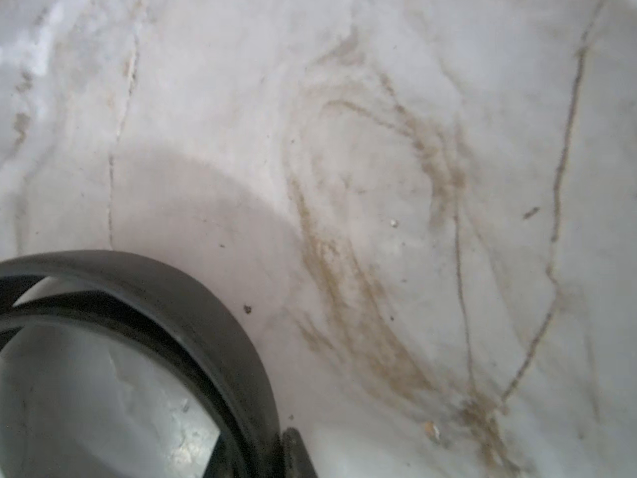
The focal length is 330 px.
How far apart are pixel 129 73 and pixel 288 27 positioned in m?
0.05

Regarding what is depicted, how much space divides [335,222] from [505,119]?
0.170 feet

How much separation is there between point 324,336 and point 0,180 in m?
0.12

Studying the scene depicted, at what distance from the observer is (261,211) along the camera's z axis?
4.04 inches

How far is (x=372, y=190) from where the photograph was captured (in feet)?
0.34

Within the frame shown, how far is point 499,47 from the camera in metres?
0.10

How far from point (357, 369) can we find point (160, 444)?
7.1cm

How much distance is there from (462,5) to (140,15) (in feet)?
0.31

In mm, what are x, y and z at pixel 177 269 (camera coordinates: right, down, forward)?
(-46, 9, 101)

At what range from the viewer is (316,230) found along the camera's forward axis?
103 millimetres

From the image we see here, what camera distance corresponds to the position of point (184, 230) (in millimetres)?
102

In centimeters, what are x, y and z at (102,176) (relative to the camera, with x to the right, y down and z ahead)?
(-7.2, -2.0, 10.2)

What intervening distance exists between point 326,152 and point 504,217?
0.171 feet

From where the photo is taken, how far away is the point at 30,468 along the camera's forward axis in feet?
0.34

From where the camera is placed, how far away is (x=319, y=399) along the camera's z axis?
0.10m

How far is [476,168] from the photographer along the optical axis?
103mm

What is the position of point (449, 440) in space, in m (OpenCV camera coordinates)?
(0.038, 0.056, 0.104)

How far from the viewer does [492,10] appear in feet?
0.34
